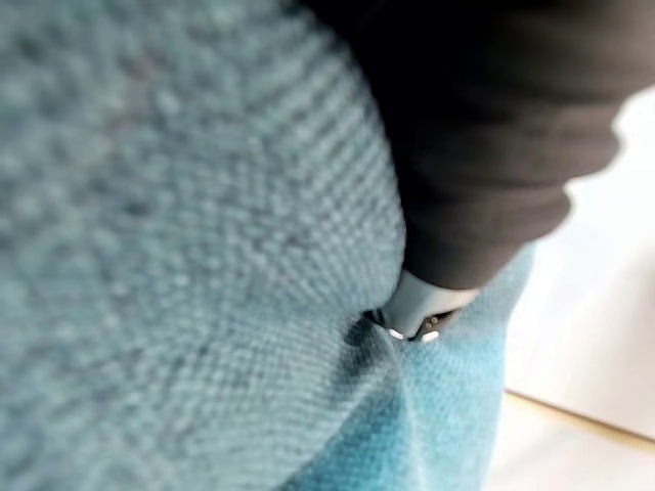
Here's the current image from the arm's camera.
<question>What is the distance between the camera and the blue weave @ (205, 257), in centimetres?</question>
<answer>4.7 centimetres</answer>
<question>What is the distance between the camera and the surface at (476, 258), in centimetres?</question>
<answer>6.9 centimetres</answer>
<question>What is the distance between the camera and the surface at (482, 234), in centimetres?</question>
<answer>6.6 centimetres</answer>
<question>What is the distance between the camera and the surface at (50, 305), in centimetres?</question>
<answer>4.0 centimetres</answer>
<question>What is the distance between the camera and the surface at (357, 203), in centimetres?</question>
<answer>5.9 centimetres</answer>
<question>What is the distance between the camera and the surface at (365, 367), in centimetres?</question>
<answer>8.1 centimetres</answer>
